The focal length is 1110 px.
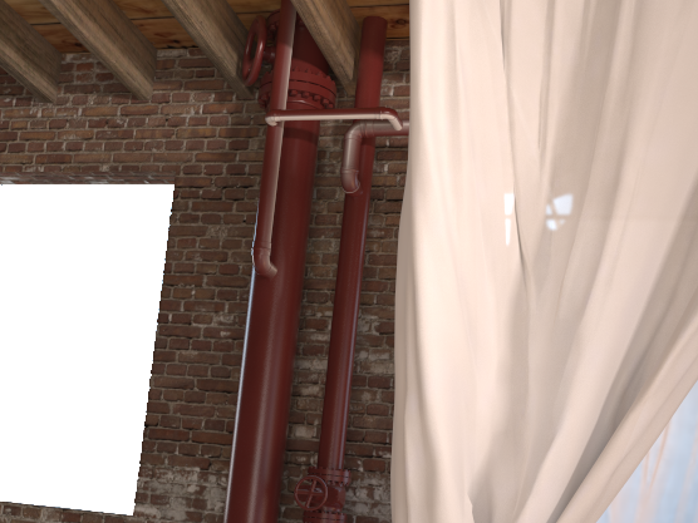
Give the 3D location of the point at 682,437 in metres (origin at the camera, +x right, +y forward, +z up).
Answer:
(1.08, 3.60, -0.57)

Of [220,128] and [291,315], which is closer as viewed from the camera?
[291,315]

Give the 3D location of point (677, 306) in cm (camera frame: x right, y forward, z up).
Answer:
(48, 163, -7)

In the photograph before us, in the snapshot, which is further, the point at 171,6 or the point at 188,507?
the point at 188,507

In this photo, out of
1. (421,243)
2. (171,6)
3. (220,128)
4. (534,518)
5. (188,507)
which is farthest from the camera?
(220,128)

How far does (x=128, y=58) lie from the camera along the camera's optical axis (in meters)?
5.76

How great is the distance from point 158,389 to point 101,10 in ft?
6.20

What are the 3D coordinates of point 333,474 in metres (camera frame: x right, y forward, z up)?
(-0.07, 4.94, -0.96)

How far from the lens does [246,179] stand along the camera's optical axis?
574 cm

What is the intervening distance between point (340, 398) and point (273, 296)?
1.91ft

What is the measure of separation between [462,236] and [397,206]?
3.83 meters

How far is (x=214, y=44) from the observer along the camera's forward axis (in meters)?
5.35

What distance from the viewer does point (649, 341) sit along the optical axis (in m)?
1.64

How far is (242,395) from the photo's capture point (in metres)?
5.14

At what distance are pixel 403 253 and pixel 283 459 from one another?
356 centimetres

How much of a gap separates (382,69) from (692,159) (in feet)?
12.9

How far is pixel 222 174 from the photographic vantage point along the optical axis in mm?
5786

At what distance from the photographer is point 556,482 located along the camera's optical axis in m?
1.53

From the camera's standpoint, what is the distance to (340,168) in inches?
204

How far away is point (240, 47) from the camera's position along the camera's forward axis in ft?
18.6

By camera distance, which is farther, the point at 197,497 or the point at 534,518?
the point at 197,497

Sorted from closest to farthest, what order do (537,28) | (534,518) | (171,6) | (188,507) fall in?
(534,518) < (537,28) < (171,6) < (188,507)

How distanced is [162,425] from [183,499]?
396 mm
